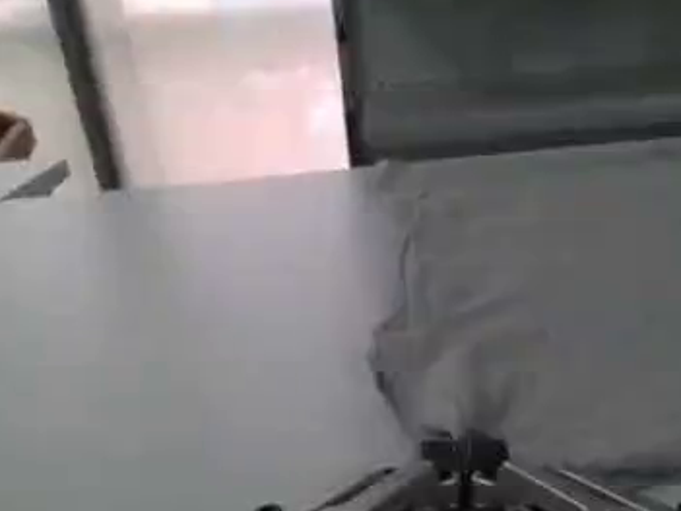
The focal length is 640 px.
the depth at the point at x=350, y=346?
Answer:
334 mm
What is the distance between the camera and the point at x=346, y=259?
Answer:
446 mm
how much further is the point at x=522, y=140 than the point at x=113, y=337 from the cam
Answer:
978 mm
